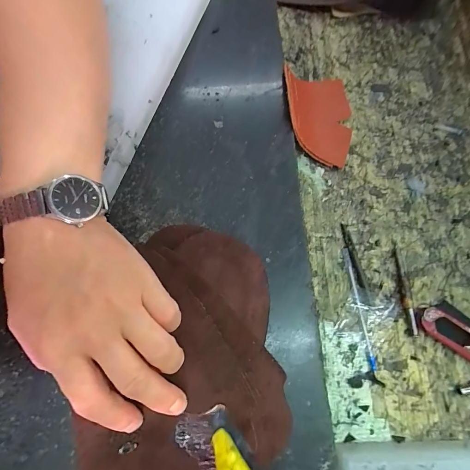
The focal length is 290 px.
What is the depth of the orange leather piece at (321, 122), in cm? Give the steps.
Edges: (284, 64), (342, 167)
Physical span across the view: about 11.4 cm
Span in pixels = sqrt((342 - 284)^2 + (167 - 64)^2) = 118 px
Depth = focal length * physical span / span in pixels = 290 * 11.4 / 118 = 28.0 cm
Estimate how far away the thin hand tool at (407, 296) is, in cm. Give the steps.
Edges: (395, 245), (413, 336)
Physical span across the view: about 7.7 cm
Span in pixels = sqrt((413 - 395)^2 + (336 - 245)^2) = 93 px
Depth = focal length * physical span / span in pixels = 290 * 7.7 / 93 = 24.0 cm
